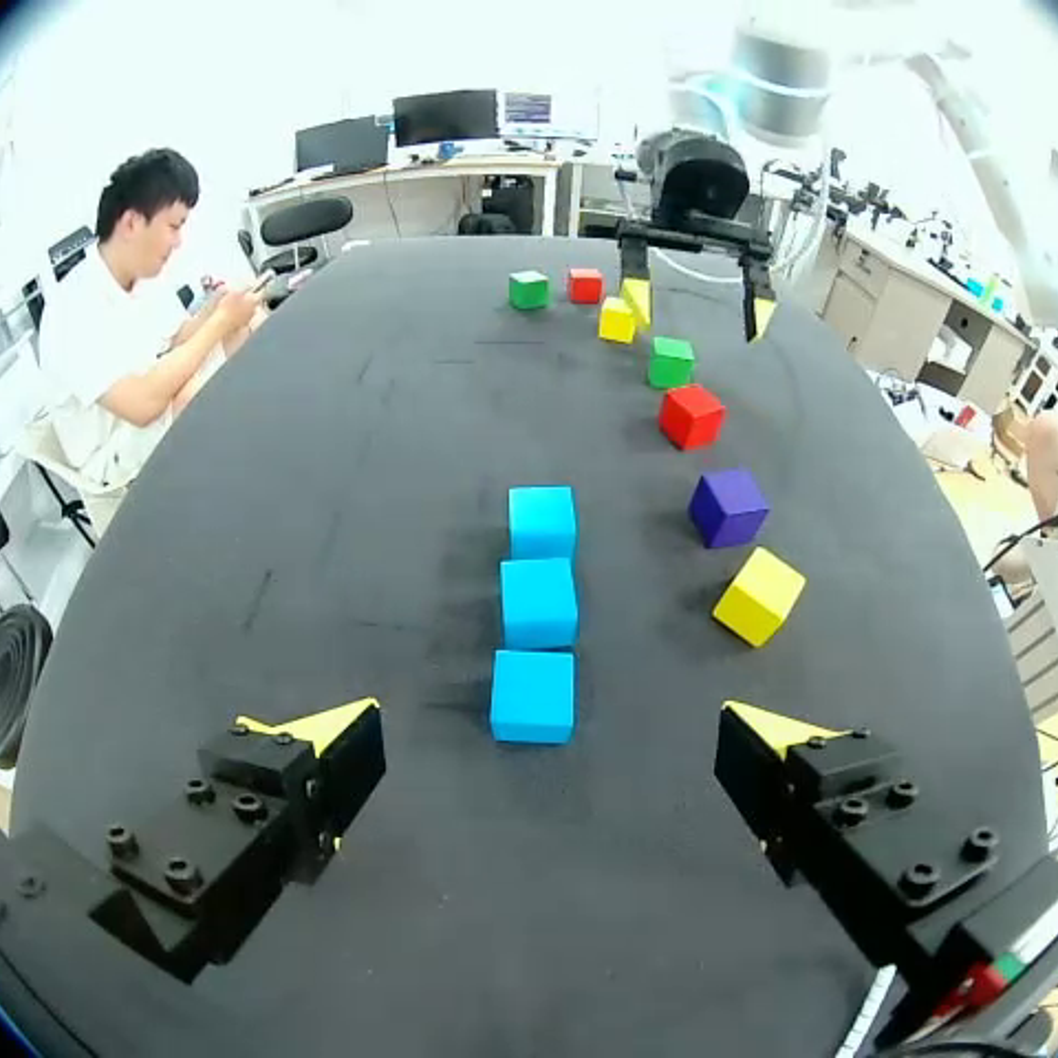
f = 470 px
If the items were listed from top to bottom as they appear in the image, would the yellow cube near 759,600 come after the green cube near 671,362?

yes

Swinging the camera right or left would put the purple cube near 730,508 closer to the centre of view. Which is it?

right

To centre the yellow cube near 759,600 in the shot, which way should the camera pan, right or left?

right

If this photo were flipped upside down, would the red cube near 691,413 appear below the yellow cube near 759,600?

yes

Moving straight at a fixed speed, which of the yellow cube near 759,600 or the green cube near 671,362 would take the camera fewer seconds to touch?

the yellow cube

